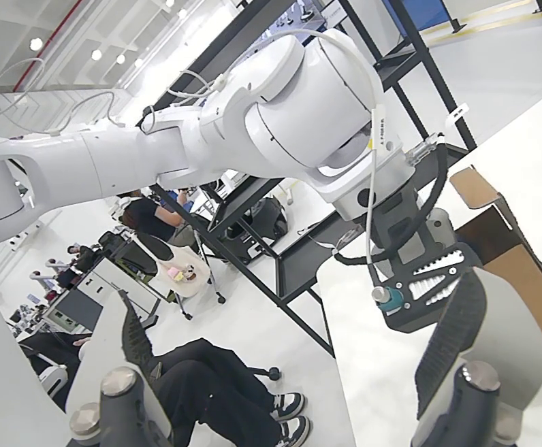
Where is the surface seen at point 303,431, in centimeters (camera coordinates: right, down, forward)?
(9.3, 64.9, 96.3)

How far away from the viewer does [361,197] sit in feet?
0.879

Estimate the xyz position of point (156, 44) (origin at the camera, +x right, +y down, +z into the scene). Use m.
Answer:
(-1.681, -2.585, 5.153)

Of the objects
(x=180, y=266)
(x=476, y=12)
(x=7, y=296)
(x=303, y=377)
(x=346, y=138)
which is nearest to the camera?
(x=346, y=138)

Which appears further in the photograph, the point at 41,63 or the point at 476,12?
the point at 41,63

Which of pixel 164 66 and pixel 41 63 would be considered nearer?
pixel 41 63

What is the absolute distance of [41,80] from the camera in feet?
15.291

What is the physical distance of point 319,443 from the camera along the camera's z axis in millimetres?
948

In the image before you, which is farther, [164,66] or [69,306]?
[164,66]

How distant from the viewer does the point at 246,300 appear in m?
2.150

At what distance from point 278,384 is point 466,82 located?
93.04 inches

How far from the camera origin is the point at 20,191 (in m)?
0.420

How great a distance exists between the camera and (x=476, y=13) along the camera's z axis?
301.4 cm

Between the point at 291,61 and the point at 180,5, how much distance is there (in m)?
5.746

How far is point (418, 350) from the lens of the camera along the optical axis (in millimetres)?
365

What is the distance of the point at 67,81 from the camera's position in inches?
194.07

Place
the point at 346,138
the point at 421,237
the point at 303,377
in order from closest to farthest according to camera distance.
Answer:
the point at 421,237, the point at 346,138, the point at 303,377

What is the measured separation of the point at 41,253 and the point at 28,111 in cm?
186.1

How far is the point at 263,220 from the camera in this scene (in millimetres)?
2614

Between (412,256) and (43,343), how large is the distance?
111.0 cm

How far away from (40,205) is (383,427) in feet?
1.534

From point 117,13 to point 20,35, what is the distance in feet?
4.102

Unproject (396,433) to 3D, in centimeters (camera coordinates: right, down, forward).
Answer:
(12.7, 21.8, 31.0)
